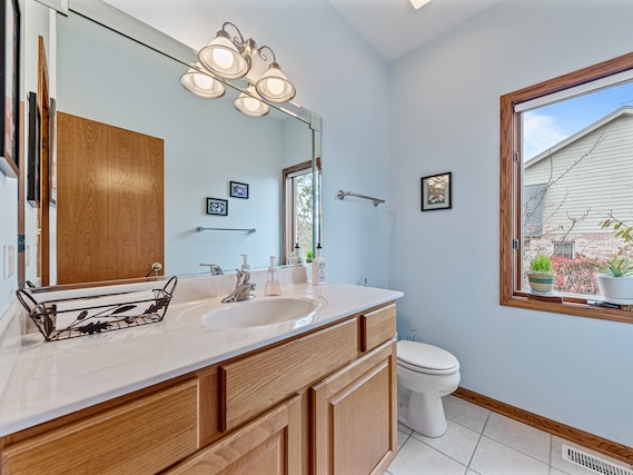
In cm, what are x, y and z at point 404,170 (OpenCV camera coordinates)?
(73, -55, 219)

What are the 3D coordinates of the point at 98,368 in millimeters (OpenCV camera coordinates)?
(-423, 255, 530)

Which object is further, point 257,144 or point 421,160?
point 421,160

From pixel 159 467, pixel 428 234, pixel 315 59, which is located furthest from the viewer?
pixel 428 234

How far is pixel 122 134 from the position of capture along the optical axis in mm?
975

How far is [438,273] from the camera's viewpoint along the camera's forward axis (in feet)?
6.49

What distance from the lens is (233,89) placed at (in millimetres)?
1291

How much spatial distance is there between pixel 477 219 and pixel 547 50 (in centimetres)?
106

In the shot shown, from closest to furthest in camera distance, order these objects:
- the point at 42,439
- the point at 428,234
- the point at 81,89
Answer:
the point at 42,439 → the point at 81,89 → the point at 428,234

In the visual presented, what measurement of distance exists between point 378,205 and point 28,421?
2076mm

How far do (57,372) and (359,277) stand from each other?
5.50 feet

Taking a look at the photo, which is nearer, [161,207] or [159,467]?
[159,467]

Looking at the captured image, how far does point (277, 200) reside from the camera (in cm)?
149

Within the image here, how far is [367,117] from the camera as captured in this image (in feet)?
6.81

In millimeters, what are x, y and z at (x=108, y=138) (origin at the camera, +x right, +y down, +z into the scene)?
(-722, -345, 947)

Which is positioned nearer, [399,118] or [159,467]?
[159,467]

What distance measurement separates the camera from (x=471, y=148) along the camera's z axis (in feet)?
6.04

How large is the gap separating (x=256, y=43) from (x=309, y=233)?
103cm

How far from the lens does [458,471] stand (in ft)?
4.17

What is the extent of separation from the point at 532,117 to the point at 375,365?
1.83m

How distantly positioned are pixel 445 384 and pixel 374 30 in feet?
7.89

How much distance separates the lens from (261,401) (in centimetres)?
70

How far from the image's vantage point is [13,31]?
0.65 meters
